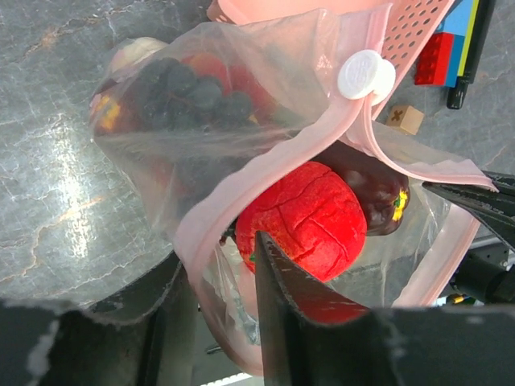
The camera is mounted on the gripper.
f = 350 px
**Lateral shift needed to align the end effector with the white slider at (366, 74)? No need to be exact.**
right by 4 centimetres

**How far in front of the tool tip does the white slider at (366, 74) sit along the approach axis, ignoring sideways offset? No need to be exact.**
about 2 centimetres

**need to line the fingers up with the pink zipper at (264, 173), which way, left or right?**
right

